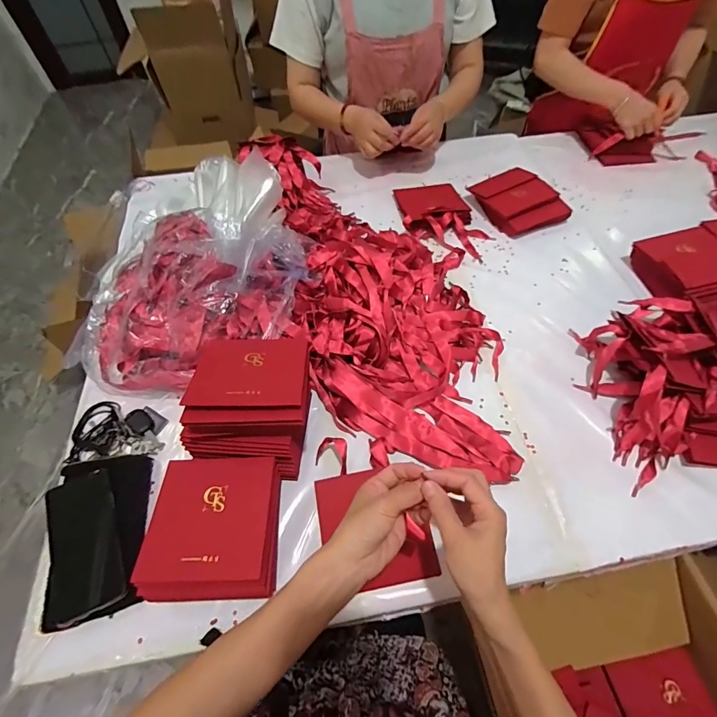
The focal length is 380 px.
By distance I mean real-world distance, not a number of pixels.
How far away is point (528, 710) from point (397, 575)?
7.15 inches

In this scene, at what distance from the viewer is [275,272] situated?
0.64m

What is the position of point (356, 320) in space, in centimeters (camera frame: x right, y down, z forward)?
(-0.3, -5.8, 58.9)

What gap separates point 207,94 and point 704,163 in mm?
1917

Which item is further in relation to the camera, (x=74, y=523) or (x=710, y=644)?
(x=710, y=644)

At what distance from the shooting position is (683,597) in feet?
2.17

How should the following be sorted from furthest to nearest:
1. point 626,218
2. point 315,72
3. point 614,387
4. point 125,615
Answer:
1. point 315,72
2. point 626,218
3. point 614,387
4. point 125,615

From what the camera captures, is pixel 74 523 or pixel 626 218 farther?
pixel 626 218

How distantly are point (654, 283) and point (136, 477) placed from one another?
0.92m

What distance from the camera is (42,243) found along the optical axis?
6.272ft

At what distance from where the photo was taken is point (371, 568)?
1.179 ft

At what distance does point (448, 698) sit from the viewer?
470mm

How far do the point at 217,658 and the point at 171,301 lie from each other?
1.560ft

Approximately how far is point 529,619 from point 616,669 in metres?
0.18

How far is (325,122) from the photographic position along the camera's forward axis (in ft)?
3.26

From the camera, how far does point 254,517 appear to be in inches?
17.91

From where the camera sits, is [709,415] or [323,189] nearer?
[709,415]

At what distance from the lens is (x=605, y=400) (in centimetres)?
59.0

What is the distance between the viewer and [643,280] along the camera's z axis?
0.72 metres

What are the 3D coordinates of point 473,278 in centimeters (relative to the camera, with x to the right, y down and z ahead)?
(22.2, -15.5, 73.9)

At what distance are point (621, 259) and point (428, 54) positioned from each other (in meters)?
0.60

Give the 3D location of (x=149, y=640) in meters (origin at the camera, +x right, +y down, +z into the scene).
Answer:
(-0.245, 0.329, 0.447)

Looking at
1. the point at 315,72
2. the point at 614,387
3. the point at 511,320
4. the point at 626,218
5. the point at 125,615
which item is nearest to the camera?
the point at 125,615
